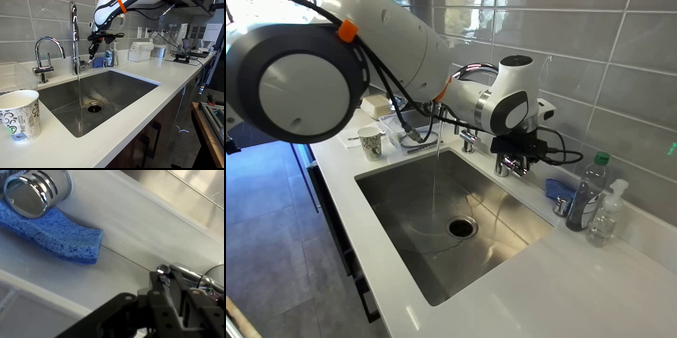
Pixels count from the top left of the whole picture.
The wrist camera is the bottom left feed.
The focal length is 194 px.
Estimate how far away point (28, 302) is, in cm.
18.6
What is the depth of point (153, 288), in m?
0.140
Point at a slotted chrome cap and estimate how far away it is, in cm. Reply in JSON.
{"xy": [29, 195], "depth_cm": 17.6}
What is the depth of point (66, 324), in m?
0.189
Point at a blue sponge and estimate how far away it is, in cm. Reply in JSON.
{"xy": [50, 235], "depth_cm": 19.7}
